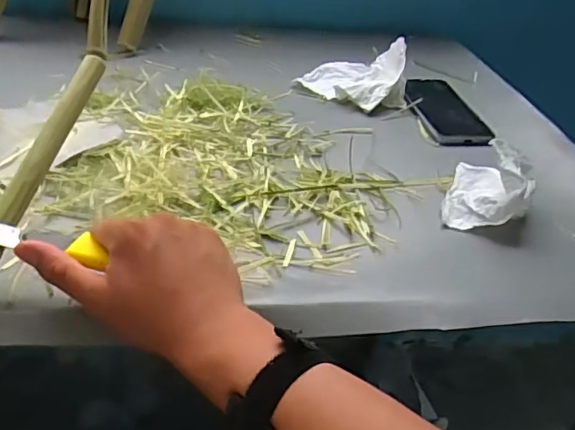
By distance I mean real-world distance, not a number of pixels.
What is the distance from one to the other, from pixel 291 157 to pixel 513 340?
45.35 inches

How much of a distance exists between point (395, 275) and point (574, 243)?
176 millimetres

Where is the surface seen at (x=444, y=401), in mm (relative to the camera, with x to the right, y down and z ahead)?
(428, 510, 1545)

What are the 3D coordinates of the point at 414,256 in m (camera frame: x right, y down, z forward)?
(0.109, 0.035, 0.486)

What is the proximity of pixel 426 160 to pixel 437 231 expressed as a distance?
0.404 feet

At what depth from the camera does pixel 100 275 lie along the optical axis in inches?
14.86

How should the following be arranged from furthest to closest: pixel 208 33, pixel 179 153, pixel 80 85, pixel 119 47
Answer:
pixel 208 33 > pixel 119 47 > pixel 179 153 > pixel 80 85

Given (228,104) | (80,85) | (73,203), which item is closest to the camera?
(80,85)

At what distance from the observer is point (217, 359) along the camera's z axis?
32.9 cm

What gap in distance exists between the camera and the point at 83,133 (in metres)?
0.590

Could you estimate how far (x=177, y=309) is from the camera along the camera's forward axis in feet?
1.169

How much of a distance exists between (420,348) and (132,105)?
1.173 meters

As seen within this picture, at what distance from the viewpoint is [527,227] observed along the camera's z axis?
52.7 cm

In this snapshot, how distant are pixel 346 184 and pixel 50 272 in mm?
291

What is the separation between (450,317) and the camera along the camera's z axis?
42.8 centimetres

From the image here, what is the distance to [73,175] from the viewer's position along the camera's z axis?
0.524 meters

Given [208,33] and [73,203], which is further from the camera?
[208,33]

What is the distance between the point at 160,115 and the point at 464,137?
1.147 ft

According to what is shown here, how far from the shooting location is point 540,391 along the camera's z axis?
149.2cm

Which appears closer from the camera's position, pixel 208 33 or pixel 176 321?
pixel 176 321

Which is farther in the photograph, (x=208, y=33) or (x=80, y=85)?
(x=208, y=33)

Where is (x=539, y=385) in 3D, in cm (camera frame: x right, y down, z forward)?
(66.3, 45.0, 149.2)

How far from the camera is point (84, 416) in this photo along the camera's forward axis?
3.820 feet
